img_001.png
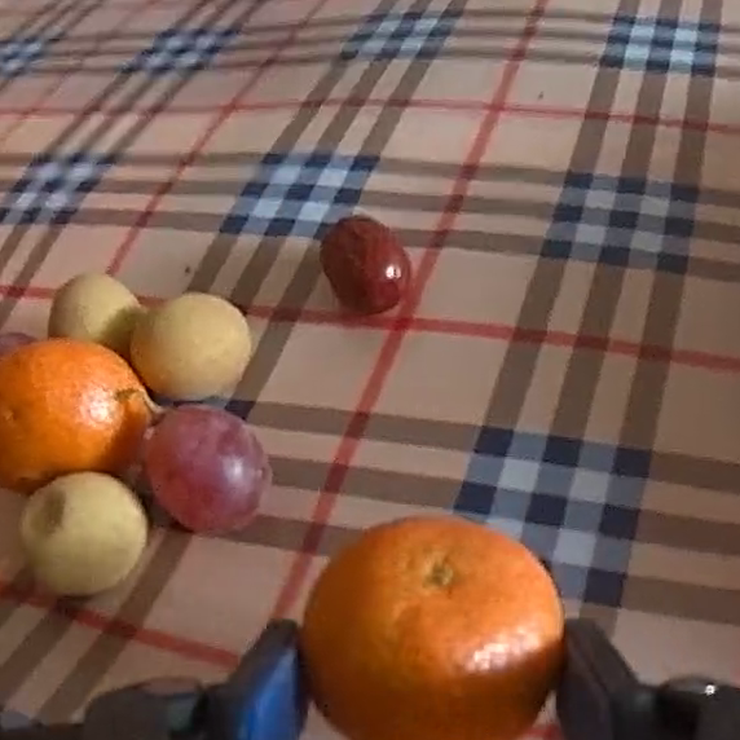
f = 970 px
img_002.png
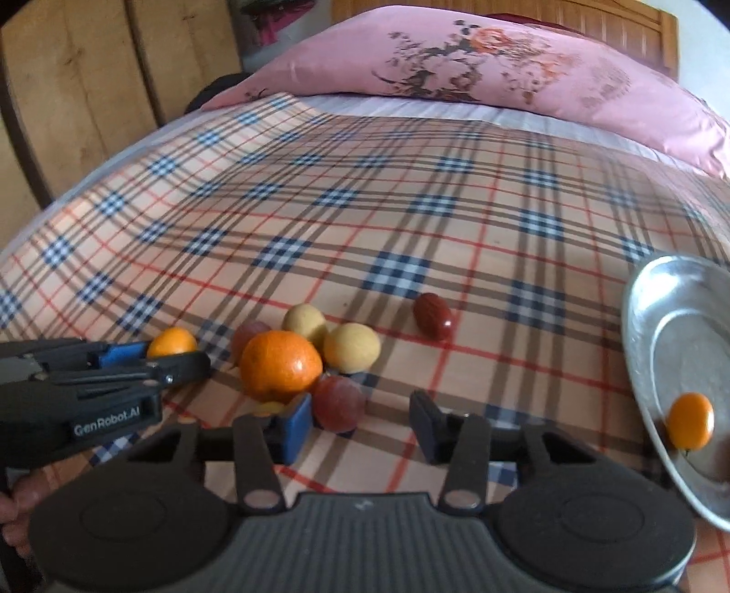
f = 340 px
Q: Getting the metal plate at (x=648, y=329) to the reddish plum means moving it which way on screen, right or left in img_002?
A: left
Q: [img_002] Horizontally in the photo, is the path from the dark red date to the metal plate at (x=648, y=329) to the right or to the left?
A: right
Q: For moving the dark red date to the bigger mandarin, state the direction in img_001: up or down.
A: down
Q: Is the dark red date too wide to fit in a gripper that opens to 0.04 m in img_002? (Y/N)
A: N
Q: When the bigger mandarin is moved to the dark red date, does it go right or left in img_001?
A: right
